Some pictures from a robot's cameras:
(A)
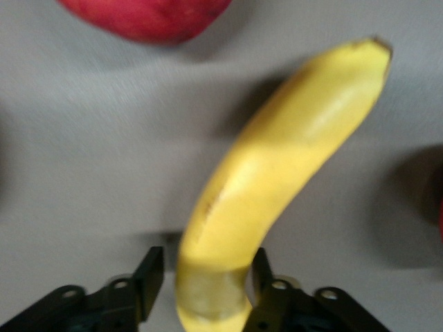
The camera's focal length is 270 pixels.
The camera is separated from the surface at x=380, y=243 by 0.162 meters.
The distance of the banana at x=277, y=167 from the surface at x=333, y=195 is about 0.061 meters.
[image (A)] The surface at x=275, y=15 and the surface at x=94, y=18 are 0.083 meters apart.
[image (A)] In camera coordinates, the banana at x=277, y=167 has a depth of 0.113 meters.
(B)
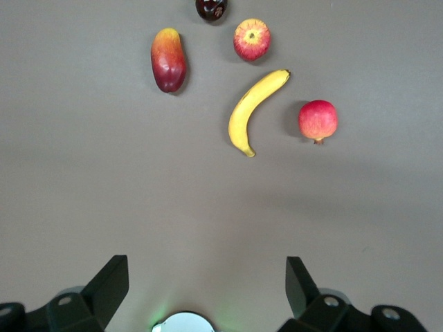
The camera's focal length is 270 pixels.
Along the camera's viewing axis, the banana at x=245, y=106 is 0.541 meters out.
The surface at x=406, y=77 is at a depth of 0.545 meters.
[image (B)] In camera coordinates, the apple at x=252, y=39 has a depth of 0.489 meters.
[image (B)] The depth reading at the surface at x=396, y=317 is 0.093 meters.
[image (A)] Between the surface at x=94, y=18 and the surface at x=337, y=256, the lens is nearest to the surface at x=94, y=18.
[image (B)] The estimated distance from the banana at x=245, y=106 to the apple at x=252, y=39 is 0.122 meters.
